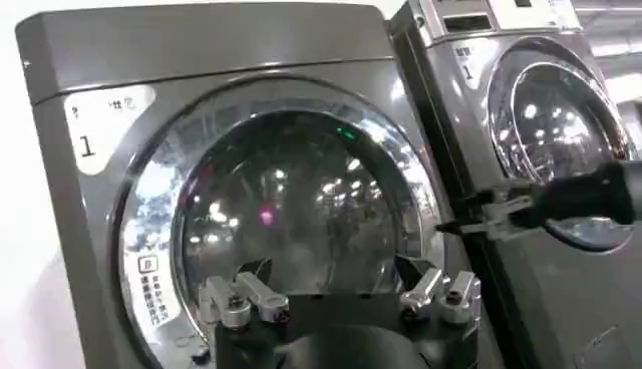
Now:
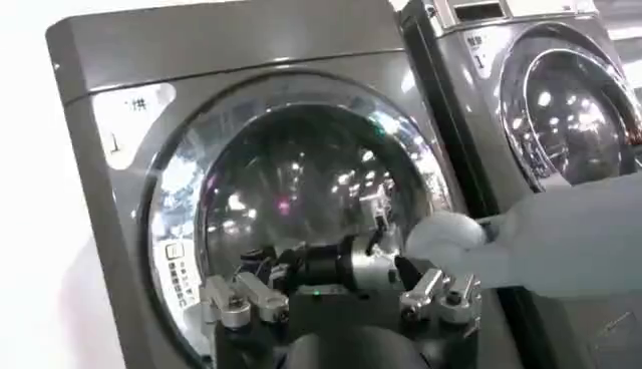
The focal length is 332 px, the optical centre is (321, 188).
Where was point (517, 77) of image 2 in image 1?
[504, 89]
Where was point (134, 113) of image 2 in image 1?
[110, 115]
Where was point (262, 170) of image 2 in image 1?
[245, 178]
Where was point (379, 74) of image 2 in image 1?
[368, 82]
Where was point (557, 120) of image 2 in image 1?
[543, 133]
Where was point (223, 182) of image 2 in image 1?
[204, 190]
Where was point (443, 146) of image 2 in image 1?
[432, 156]
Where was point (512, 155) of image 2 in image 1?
[499, 167]
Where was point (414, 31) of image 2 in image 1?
[404, 40]
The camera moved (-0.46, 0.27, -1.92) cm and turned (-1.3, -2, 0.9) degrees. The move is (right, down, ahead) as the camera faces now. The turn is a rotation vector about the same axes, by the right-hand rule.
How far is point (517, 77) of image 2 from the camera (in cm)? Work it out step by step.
In image 1: (504, 89)
Lens distortion: small
Corrected for the turn = (504, 89) rotated by (1.3, 2, -0.9) degrees = (519, 76)
Disparity in x = 519 - 517 = 2 px, too small to triangulate
Depth by eye ≈ 83.4 cm
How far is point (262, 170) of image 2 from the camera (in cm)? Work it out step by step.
In image 1: (245, 178)
Lens distortion: small
Corrected for the turn = (245, 178) rotated by (1.3, 2, -0.9) degrees = (257, 172)
Disparity in x = 257 - 262 = -5 px, too small to triangulate
Depth by eye ≈ 58.3 cm
